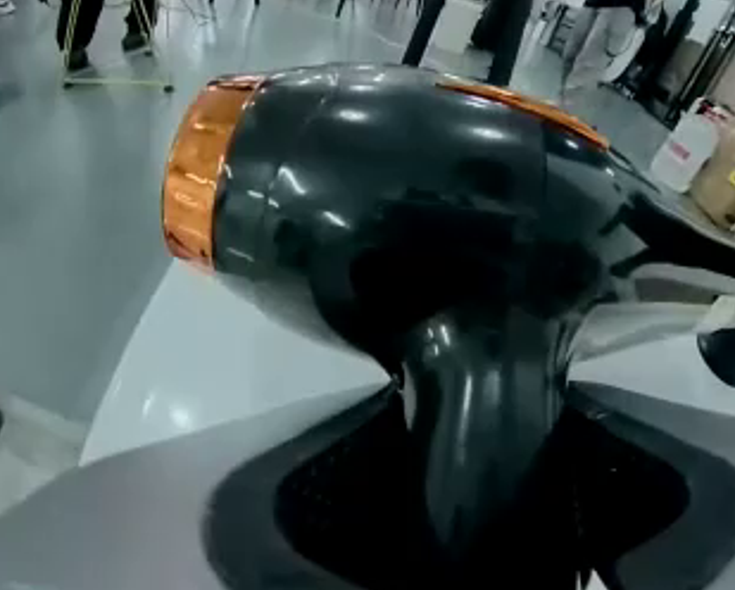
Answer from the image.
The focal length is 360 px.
1. the depth at point (669,122)? No need to be exact.
~2.5 m
2. quick check: point (143,231) or point (205,13) closer to cam?
point (143,231)
3. does point (707,1) sit further than 0.71 m away from the lens
yep
4. Determine whether point (450,22) is located at a distance greater than 1 m from the camera.
yep
5. how far is point (143,231) from point (205,13) in real life
No need to be exact.
~1.9 m
6. Please report the distance between the lens and point (693,20). No need to be exact.
~2.0 m
